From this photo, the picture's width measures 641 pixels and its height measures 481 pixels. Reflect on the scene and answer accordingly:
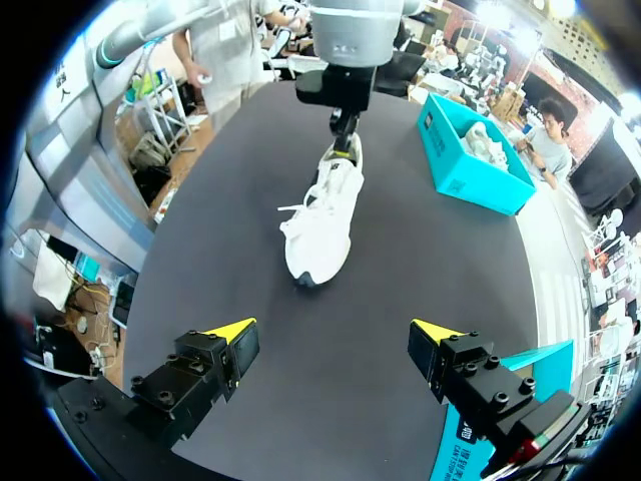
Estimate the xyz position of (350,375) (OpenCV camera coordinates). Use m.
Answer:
(0.024, 0.201, 0.285)

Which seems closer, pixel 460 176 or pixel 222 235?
pixel 222 235

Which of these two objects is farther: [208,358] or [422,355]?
[422,355]

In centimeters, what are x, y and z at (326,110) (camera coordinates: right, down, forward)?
(-2.9, -45.5, 60.2)

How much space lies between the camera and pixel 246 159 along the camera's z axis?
46.3 cm

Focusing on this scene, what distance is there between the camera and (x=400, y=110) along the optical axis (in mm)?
672

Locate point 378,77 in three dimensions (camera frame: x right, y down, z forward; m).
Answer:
(0.340, -1.319, 1.233)

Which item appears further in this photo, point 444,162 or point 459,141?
point 444,162

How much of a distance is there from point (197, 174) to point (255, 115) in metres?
0.30

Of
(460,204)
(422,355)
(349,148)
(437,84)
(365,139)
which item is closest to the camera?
(422,355)

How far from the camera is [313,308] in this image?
32.9cm

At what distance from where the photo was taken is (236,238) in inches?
14.45

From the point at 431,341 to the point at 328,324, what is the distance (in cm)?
25.8

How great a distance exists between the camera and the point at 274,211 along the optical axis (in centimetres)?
40.2

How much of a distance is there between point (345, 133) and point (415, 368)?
0.39 m

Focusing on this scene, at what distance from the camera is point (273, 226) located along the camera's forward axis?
38.7 centimetres

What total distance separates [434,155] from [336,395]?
1.973ft

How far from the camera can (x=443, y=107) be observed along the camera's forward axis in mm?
554

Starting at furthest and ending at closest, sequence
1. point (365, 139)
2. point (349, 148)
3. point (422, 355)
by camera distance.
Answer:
1. point (365, 139)
2. point (349, 148)
3. point (422, 355)

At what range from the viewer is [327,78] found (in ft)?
0.69

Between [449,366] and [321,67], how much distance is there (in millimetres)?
1588

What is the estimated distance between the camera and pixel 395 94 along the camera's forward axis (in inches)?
56.09

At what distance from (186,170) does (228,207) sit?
5.120 feet
